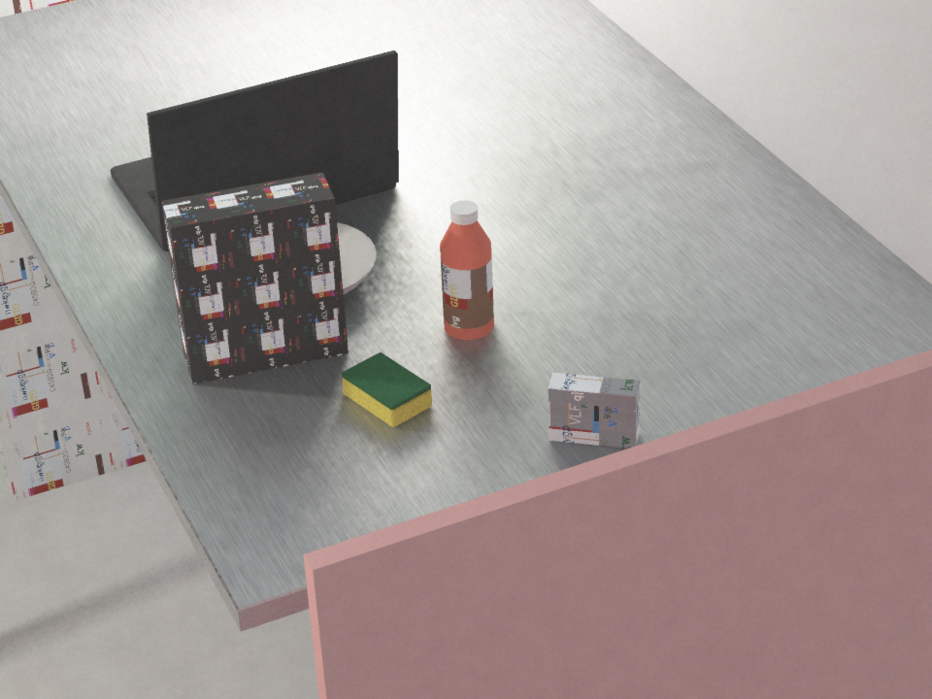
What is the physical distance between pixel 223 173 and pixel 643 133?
56.7cm

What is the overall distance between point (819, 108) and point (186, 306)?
81.1cm

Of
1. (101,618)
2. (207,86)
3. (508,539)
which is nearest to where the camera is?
(508,539)

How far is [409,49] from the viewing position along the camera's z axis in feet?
9.359

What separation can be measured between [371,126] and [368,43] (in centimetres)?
43.9

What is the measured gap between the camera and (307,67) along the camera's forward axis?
281.9 centimetres

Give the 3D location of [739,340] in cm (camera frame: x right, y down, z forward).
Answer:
(30.2, -1.0, 225.2)

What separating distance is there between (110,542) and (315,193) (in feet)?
4.466

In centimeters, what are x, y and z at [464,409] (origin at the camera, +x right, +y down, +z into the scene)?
(-0.2, 6.3, 216.8)

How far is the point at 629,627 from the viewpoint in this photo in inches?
68.61

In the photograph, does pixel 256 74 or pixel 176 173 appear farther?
pixel 256 74

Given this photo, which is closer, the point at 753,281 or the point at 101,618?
the point at 753,281

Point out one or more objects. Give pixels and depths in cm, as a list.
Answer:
- bottle (466,275): 222.2 cm

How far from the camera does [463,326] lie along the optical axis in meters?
2.262

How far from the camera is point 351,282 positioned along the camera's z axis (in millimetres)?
2308

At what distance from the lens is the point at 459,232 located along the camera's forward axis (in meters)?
2.206

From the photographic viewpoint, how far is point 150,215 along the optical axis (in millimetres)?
2492

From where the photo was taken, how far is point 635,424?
2.082 metres
